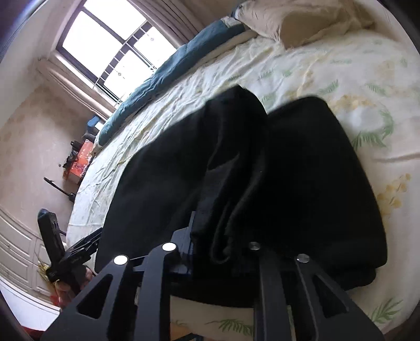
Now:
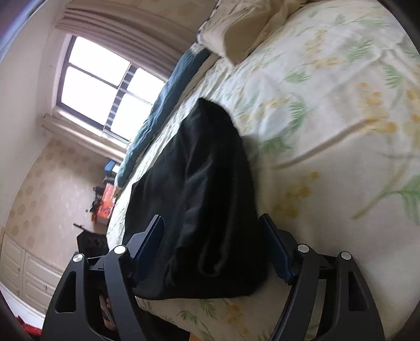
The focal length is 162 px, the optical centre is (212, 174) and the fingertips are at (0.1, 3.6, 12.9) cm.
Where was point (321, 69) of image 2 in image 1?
[400, 95]
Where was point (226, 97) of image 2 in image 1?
[282, 73]
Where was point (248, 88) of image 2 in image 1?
[320, 74]
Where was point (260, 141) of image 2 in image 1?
[356, 130]
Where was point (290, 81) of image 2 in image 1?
[373, 89]
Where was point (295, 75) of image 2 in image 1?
[377, 87]
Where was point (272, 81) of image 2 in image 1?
[351, 80]
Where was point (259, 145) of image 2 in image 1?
[356, 133]
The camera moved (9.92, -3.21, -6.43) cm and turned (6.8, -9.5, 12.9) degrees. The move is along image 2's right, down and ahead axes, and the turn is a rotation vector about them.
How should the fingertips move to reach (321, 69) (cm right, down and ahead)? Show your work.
Match in image 1: (400, 95)
Lens distortion: too large to triangulate
Estimated depth ≈ 11.2 cm
Right of the camera ≈ 11.4 cm
Down from the camera ≈ -11.1 cm
Offset = (right, down, depth) - fingertips = (11.4, -11.1, 11.2) - (0.1, 3.6, 12.9) = (11.3, -14.7, -1.7) cm
Between the fingers? no
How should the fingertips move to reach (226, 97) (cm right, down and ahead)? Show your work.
Match in image 1: (282, 73)
Lens distortion: too large to triangulate
Estimated depth ≈ 30.9 cm
Right of the camera ≈ 2.8 cm
Down from the camera ≈ -16.2 cm
Offset = (right, down, depth) - fingertips = (2.8, -16.2, 30.9) - (0.1, 3.6, 12.9) = (2.7, -19.8, 18.0) cm
Between the fingers? no
